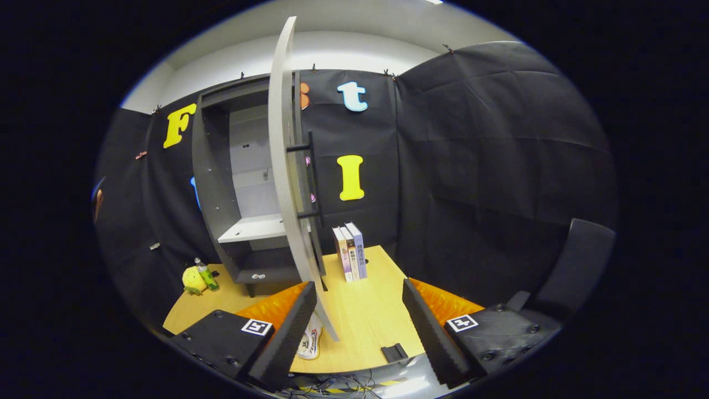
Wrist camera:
From where the picture was taken, the dark grey cabinet seen at column 213, row 183 is about 527mm away.
Looking through the camera, the pale shelf seen at column 254, row 227 is about 613mm away.
Of the wooden table seen at column 366, row 316 and pixel column 255, row 268, the camera is farther from pixel column 255, row 268.
Pixel column 266, row 244 has a depth from the camera of 819mm.
